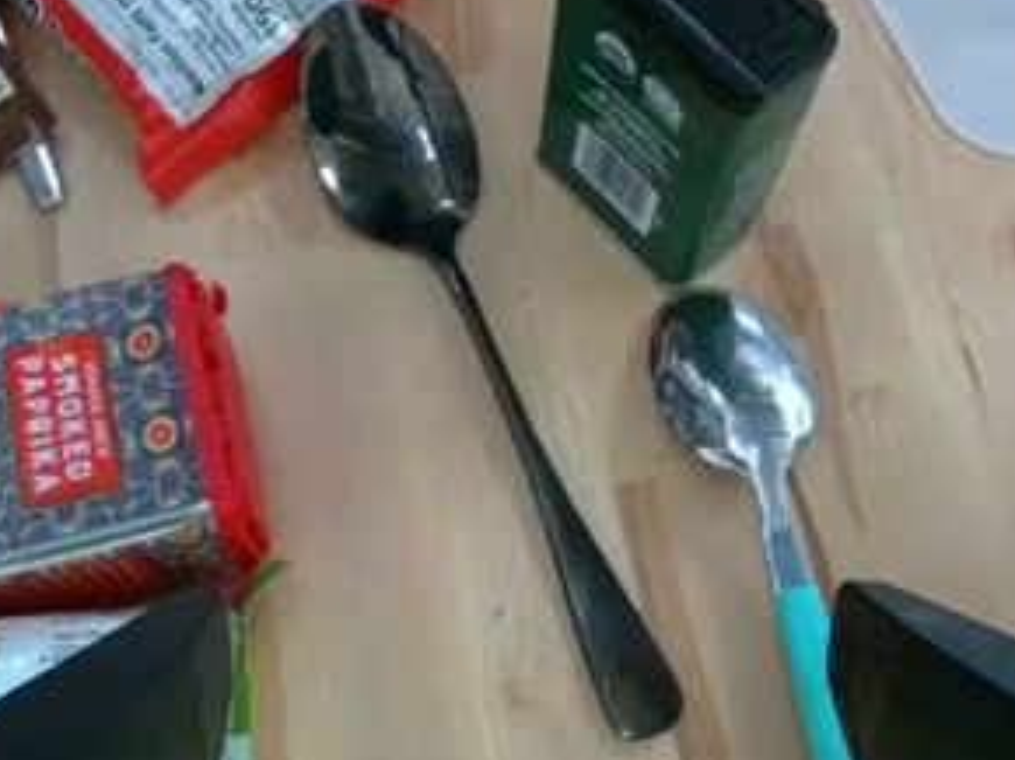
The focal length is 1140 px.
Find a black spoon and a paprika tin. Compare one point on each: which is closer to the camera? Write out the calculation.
Black spoon: pixel (393, 141), depth ≈ 29.8 cm
Paprika tin: pixel (36, 436), depth ≈ 24.2 cm
Compare the depths: 24.2 < 29.8
Closer to the camera: paprika tin
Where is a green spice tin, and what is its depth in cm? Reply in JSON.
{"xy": [694, 47], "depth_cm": 23.1}
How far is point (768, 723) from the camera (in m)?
0.267
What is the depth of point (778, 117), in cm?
24.1
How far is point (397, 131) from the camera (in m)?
0.297
